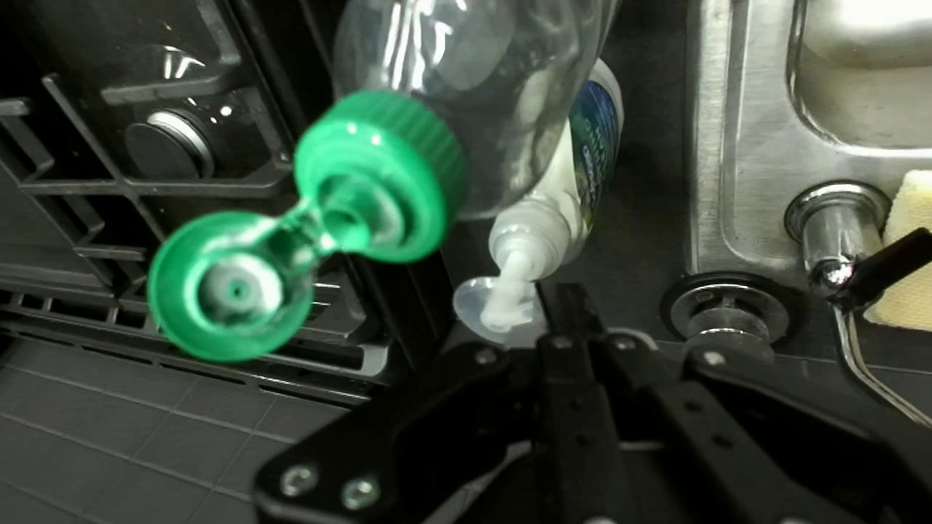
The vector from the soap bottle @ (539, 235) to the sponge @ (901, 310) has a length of 22.3 centimeters.
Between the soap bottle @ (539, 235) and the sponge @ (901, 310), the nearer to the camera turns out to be the soap bottle.
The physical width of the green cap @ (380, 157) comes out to 2.8 centimeters.
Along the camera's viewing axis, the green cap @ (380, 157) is 8.5 centimeters out.
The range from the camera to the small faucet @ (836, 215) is 27.6 centimeters.
